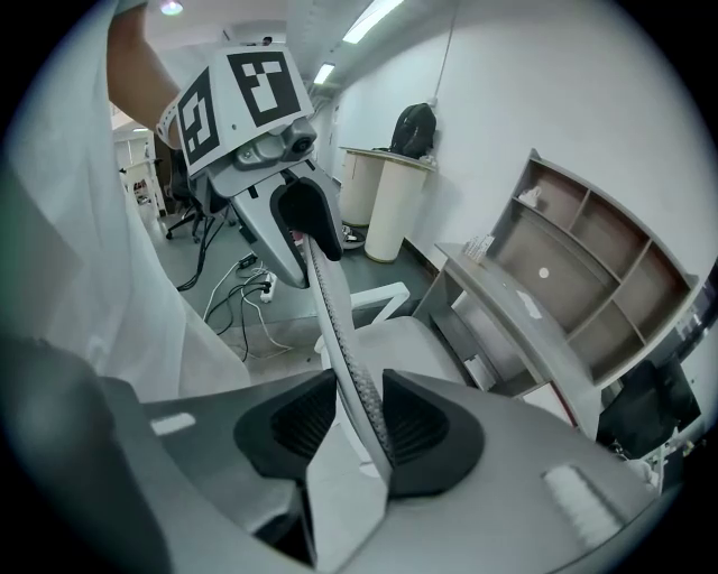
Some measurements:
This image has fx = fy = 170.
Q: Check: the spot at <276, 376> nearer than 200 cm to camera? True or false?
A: True.
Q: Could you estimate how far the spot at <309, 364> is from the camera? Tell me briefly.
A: The camera is 92.0 cm from the spot at <309, 364>.
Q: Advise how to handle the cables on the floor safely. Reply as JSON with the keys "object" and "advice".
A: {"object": "cables on the floor", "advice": "Switch off the power first, unplug by holding the plugs rather than pulling the cords, then coil the cables loosely out of the walkway."}
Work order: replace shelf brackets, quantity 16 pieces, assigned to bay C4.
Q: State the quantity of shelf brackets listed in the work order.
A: The work order lists 16 pieces.
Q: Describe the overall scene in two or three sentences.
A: A fisheye view shows an indoor room with white walls, ceiling lights and furniture tilted in the frame. In the foreground, gripper jaws hold a long, thin strip, and another gripper with black-and-white square markers holds its far end. Cables lie on the floor behind them.
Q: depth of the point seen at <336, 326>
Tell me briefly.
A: About 11.7 cm.
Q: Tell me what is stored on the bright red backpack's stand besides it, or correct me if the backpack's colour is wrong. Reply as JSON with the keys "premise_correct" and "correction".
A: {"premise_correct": false, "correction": "The backpack is black, not bright red."}
